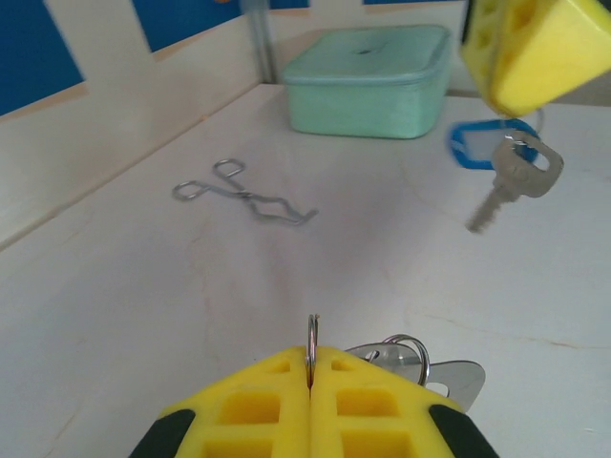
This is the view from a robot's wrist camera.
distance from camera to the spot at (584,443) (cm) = 22.0
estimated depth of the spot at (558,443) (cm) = 22.2
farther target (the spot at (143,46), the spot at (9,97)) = spot at (143,46)
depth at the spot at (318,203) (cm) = 44.3
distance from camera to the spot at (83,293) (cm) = 38.2
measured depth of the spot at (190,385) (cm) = 28.6
